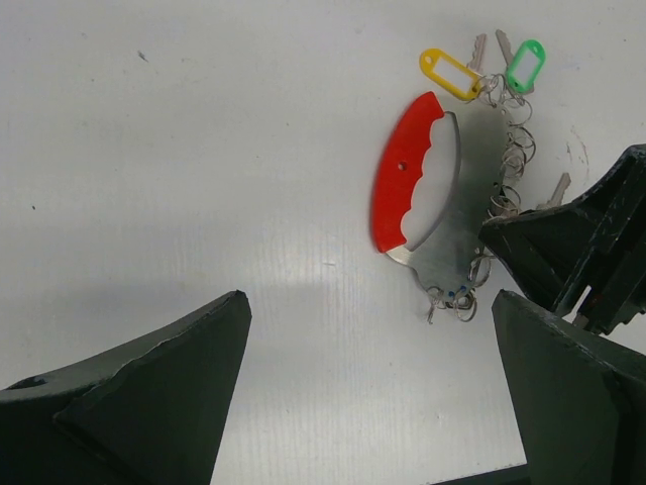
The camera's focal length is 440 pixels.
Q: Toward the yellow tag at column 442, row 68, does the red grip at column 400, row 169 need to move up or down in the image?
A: up
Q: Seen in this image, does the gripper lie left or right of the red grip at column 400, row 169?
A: left
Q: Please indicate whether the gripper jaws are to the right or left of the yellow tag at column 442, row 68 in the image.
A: left
